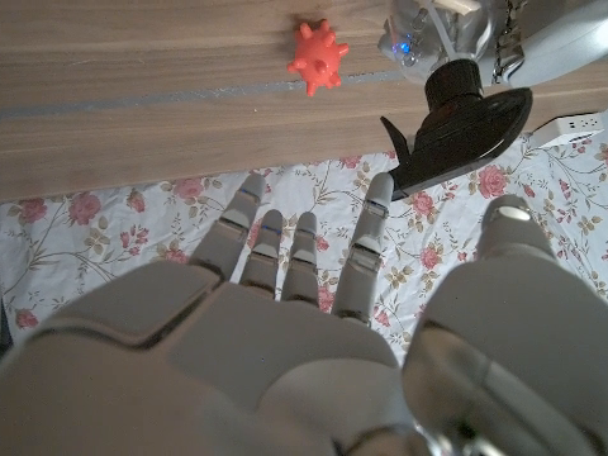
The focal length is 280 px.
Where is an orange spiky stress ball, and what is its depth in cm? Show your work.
Pixel: (318, 55)
Endpoints: (296, 53), (339, 63)
Size in the image = √((339 − 296)² + (63 − 53)²) = 44 px
Physical size ≈ 4.7 cm
Depth = focal length × physical size / size in the image = 280 × 4.7 / 44 = 29.9 cm
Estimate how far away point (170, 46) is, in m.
0.30
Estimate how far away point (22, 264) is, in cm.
54.7
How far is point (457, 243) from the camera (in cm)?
70.7
